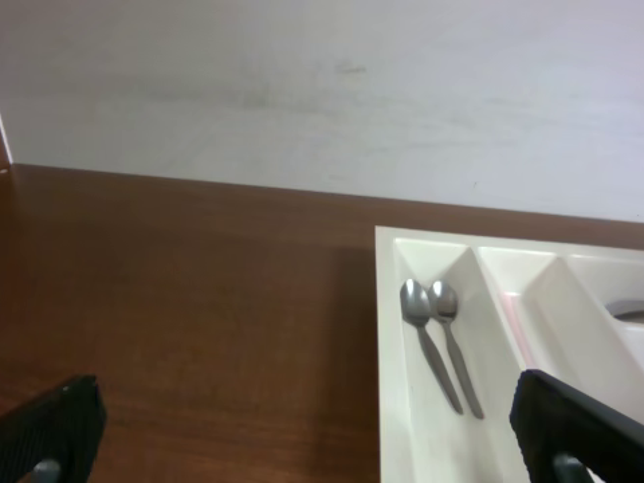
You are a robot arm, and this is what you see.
Which way must you shift to be aligned with the spoon at (442, 294): left or right? Return JSON.
Answer:
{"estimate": "right"}
If the hand keeps moving straight where it points, how far until the fingertips are level with the spoon at (442, 294) in centimetres? Return JSON.
Answer:
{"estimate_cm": 27.0}
